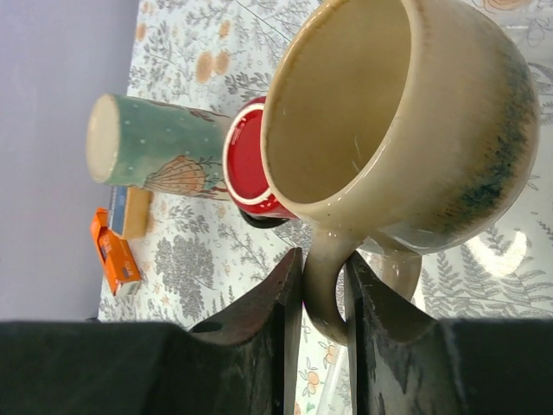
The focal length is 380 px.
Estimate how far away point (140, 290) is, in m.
0.567
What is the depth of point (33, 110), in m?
0.584
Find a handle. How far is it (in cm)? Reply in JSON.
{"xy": [336, 244], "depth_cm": 12.7}
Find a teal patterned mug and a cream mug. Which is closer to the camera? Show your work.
Teal patterned mug: pixel (153, 140), depth ≈ 30.0 cm
Cream mug: pixel (399, 124), depth ≈ 9.7 cm
Comparison: 9.7 < 30.0
Answer: cream mug
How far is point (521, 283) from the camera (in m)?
0.220
